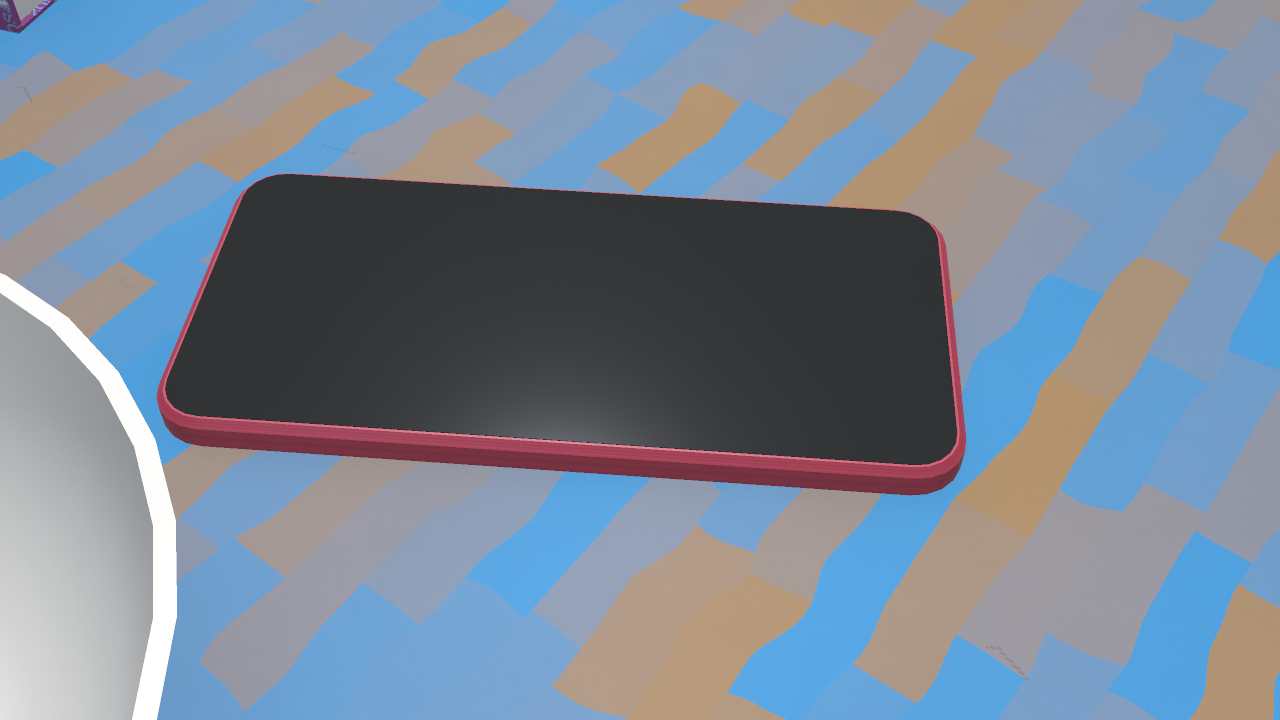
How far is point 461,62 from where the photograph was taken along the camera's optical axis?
1.161ft

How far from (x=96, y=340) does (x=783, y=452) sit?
142mm

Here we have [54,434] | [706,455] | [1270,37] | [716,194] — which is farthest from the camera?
[1270,37]

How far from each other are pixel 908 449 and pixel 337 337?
0.11 meters

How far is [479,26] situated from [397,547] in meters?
0.17

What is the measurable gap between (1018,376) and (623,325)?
8.1 centimetres

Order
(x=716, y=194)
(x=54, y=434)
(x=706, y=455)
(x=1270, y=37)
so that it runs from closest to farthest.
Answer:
1. (x=54, y=434)
2. (x=706, y=455)
3. (x=716, y=194)
4. (x=1270, y=37)

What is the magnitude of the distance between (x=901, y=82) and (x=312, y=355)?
16.6 cm

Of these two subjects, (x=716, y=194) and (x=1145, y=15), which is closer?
(x=716, y=194)

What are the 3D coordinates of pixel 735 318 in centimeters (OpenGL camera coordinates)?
(1.9, 0.8, -28.2)

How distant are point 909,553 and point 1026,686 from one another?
31 millimetres

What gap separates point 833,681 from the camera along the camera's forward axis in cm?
23.5

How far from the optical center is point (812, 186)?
0.32 meters

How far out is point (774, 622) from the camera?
0.24 m

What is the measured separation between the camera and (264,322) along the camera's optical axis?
0.28 meters

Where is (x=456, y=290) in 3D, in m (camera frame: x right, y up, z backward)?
(-0.038, 0.014, -0.286)

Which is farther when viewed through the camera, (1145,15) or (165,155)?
(1145,15)

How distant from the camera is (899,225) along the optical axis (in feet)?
0.99

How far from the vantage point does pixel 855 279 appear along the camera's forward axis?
0.29 metres

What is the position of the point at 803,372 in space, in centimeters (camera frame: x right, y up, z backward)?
(3.2, -0.2, -27.2)

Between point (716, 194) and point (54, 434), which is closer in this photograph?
point (54, 434)

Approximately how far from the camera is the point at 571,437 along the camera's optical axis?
26.0cm

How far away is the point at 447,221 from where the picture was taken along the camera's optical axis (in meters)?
0.30
